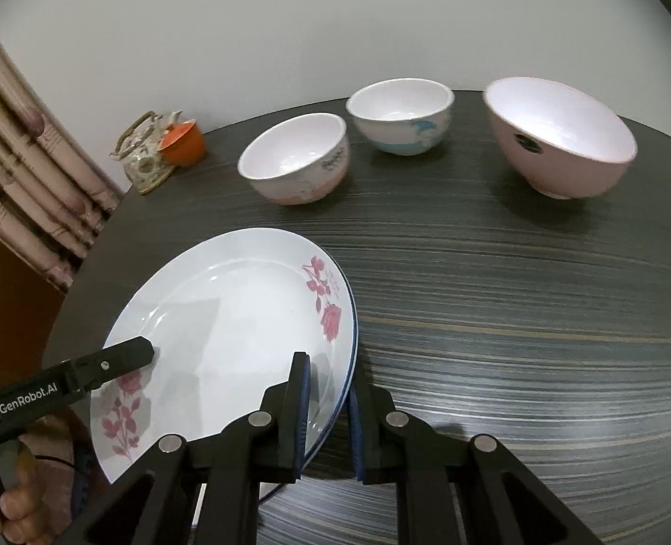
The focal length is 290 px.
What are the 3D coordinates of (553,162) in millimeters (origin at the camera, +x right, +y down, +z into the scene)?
(155, -80, 156)

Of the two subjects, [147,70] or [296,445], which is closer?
[296,445]

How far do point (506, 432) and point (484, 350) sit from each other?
2.31 inches

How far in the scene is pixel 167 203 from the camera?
0.424 meters

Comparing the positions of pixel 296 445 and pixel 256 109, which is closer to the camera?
pixel 296 445

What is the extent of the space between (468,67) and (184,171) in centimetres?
51.2

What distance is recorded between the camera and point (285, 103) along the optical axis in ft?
1.520

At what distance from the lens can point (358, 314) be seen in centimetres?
22.0

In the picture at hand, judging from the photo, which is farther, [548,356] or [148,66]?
[148,66]

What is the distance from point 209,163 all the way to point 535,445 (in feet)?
1.825

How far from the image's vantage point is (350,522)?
13.7 centimetres

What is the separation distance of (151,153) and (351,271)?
461 mm

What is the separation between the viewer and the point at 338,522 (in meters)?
0.139

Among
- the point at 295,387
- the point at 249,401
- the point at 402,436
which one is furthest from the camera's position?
the point at 249,401

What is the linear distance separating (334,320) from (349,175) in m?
0.221

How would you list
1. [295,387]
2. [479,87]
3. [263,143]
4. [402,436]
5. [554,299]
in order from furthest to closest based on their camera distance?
1. [479,87]
2. [263,143]
3. [554,299]
4. [295,387]
5. [402,436]

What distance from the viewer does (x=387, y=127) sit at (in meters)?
0.260

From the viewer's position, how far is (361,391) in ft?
0.301

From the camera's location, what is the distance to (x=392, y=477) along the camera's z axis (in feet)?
0.206

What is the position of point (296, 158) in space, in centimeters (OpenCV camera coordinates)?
(-4.3, -12.8, 31.3)

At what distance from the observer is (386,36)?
12.45 inches

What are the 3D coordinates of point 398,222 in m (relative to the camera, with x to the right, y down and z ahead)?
(0.057, -0.044, 0.256)

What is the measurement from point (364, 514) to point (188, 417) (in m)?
0.125
